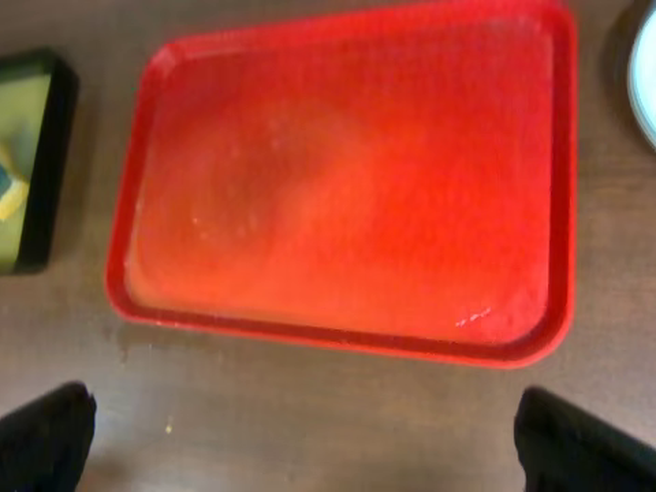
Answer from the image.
Prompt: The spot at pixel x=648, y=409 or the spot at pixel x=220, y=208: which one is farther away from the camera?
Response: Of the spot at pixel x=648, y=409 and the spot at pixel x=220, y=208, the one with the larger depth is the spot at pixel x=220, y=208.

Prompt: How far into the scene is the spot at pixel x=515, y=189, counting from the camera? [cm]
Response: From where the picture was taken, the spot at pixel x=515, y=189 is about 34.9 centimeters away.

Prompt: Figure out whether the spot at pixel x=435, y=186 or the spot at pixel x=112, y=137 is nearer the camera.
Response: Measured from the camera, the closer of the spot at pixel x=112, y=137 and the spot at pixel x=435, y=186 is the spot at pixel x=435, y=186.

Prompt: depth of the spot at pixel x=28, y=233
[cm]
Response: From the viewpoint of this photo, the spot at pixel x=28, y=233 is 45.8 centimeters away.

Prompt: How far does the camera sit from the spot at pixel x=409, y=163? [cm]
Response: Relative to the camera, the spot at pixel x=409, y=163 sits at a depth of 37.7 centimeters.

